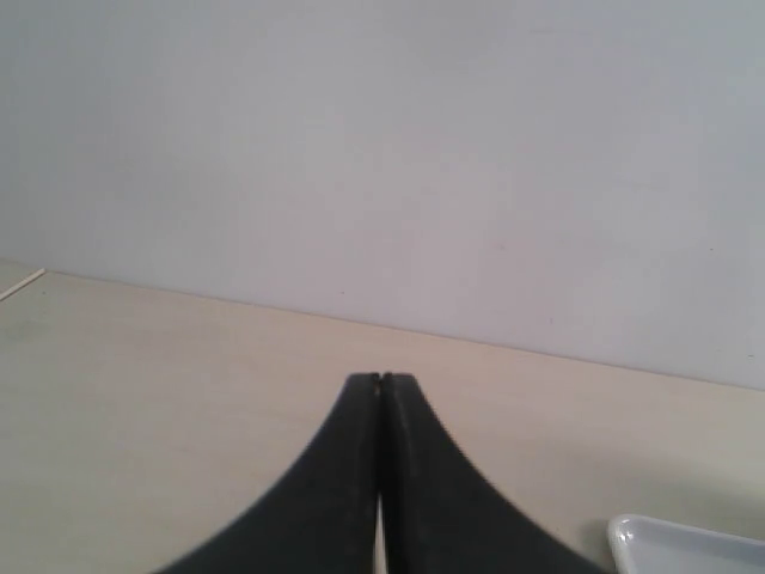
left or right of the jaws: the white tray at (689, 543) Right, judging by the image.
how far ahead along the gripper direction is the white tray at (689, 543)
No need to be exact. Roughly 24 centimetres.
